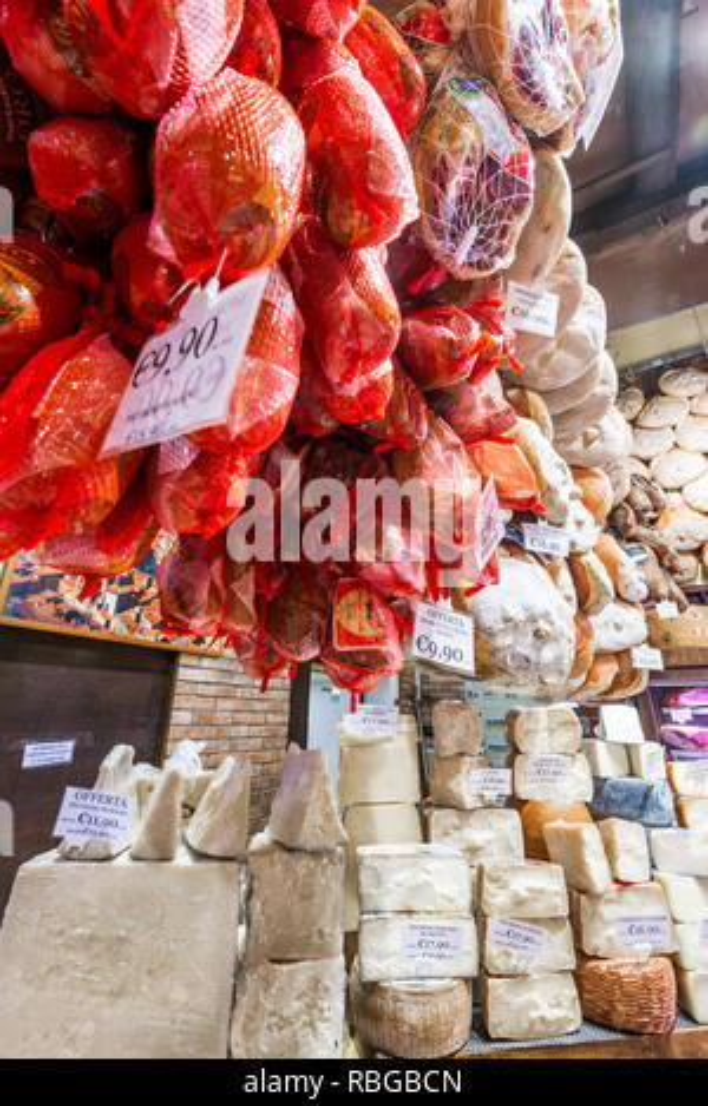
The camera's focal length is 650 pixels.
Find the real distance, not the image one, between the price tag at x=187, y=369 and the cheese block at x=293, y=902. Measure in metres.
Around 0.734 m.

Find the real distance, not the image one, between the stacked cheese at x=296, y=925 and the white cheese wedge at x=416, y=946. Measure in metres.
Around 0.321 m.

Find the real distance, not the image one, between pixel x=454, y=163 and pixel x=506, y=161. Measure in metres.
Around 0.076 m.

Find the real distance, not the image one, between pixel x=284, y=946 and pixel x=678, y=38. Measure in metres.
Around 2.069 m.

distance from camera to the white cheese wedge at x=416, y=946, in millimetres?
1080 mm, roughly.

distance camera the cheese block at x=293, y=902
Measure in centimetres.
The depth is 86.9 cm.

